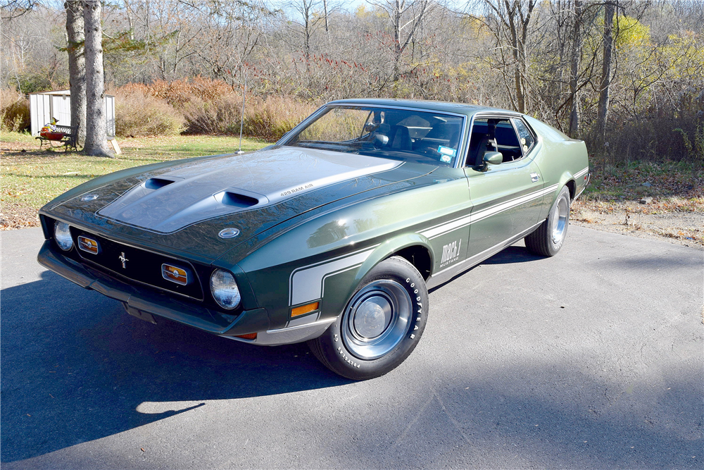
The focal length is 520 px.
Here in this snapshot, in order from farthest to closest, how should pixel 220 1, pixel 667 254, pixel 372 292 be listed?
1. pixel 220 1
2. pixel 667 254
3. pixel 372 292

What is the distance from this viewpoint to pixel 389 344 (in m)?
3.10

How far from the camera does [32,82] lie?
21.8m

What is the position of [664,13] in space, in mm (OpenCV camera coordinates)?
(7984, -5653, 13367)

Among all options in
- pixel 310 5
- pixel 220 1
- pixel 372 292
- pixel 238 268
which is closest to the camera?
pixel 238 268

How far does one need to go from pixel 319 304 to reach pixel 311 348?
0.41 meters

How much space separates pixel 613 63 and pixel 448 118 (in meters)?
11.3

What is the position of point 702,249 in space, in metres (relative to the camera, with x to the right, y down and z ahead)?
(3.99, 0.16, 5.94)

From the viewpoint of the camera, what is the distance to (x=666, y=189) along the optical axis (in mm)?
9227

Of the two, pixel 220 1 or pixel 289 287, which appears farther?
pixel 220 1

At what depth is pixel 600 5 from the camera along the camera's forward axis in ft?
38.5

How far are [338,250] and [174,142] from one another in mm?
14902

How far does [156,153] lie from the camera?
13281mm

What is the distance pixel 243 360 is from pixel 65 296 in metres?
1.74

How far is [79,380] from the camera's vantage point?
9.34ft

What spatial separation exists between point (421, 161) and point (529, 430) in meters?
1.96

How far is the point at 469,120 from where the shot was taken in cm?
398

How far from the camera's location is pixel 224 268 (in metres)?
2.33

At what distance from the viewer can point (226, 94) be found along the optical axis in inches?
803

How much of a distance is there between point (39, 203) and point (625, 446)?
23.5 ft

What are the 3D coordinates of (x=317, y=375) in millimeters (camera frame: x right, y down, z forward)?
(-198, 816, 3031)

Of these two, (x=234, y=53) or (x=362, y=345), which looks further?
(x=234, y=53)

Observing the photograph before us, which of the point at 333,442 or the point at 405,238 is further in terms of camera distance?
the point at 405,238
